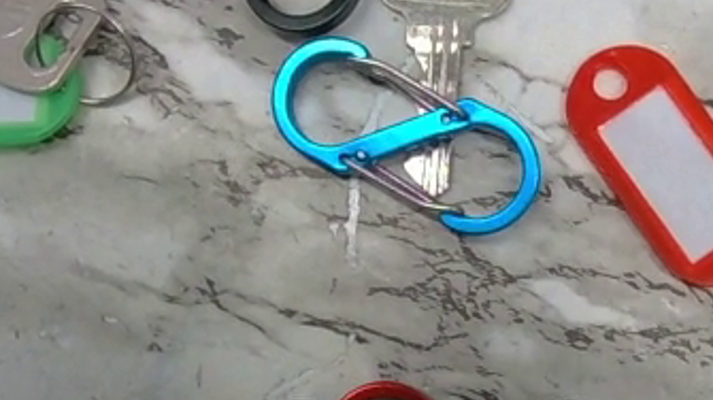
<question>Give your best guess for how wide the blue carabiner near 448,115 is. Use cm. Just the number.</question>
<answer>1.9</answer>
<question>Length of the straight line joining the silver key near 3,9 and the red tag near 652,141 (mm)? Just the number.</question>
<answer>122</answer>
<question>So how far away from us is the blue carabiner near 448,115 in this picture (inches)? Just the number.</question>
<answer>5.8</answer>
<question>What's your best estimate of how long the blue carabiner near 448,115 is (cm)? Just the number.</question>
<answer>5.1</answer>
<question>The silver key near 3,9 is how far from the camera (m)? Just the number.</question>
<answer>0.153</answer>
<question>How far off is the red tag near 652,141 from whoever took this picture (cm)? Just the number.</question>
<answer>15.2</answer>
